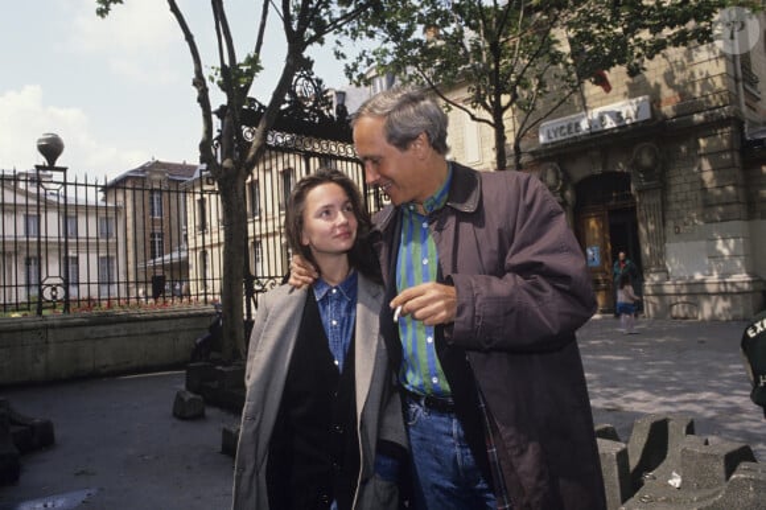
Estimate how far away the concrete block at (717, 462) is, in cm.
274.4
